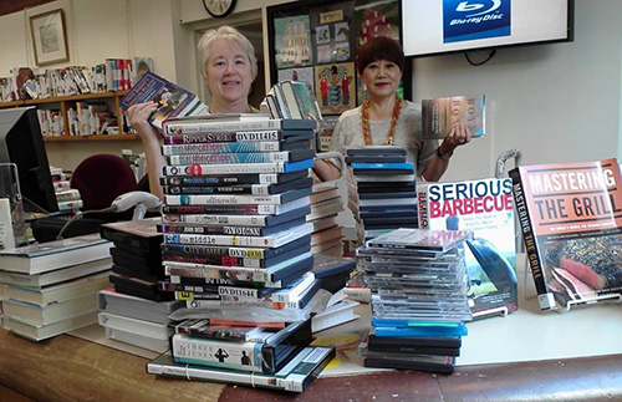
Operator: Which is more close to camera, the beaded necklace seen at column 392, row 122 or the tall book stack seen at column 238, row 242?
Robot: tall book stack
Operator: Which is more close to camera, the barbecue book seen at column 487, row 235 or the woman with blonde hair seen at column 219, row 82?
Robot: barbecue book
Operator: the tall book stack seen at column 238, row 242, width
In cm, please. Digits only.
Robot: 25.2
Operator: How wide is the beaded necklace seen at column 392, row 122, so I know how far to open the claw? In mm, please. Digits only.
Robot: 147
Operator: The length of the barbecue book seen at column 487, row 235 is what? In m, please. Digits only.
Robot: 0.271
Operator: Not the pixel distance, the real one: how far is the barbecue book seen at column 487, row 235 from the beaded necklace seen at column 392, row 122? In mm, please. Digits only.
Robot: 971
